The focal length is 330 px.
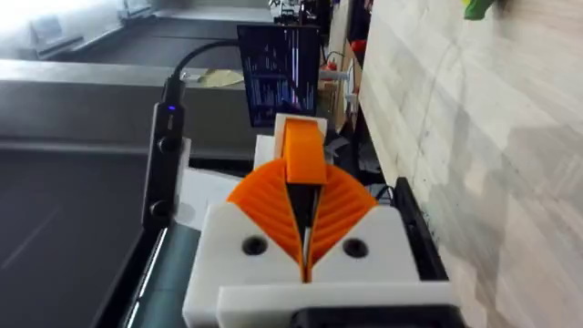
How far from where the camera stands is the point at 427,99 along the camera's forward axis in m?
0.398

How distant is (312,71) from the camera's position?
4.215ft

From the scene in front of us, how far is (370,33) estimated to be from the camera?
711 mm

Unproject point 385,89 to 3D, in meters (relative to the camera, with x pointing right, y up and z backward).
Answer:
(0.158, 0.121, -0.581)

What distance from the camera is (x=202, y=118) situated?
7.226ft

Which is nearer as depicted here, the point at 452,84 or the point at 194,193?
the point at 194,193

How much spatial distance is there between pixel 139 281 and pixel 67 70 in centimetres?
145.4

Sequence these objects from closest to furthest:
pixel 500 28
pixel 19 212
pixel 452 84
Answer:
pixel 500 28
pixel 452 84
pixel 19 212

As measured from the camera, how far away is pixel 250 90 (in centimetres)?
132.9

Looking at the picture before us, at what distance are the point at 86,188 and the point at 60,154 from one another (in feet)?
1.424

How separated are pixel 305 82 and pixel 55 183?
1803mm

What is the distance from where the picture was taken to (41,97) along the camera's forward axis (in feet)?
6.999

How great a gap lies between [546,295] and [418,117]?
26.0 cm

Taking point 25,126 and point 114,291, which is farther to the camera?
point 25,126

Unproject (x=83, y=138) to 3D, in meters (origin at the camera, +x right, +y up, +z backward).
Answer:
(-1.460, 0.140, -2.292)

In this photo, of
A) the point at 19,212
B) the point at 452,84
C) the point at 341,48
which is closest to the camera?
the point at 452,84

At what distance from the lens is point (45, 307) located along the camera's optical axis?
1.546 metres

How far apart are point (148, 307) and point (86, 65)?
170.1 centimetres

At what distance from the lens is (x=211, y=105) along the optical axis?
2141 millimetres

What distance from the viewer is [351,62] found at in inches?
52.79

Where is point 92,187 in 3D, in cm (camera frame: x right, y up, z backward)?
(-128.0, -17.7, -209.9)

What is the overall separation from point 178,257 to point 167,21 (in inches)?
121.50

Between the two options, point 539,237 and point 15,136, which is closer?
point 539,237
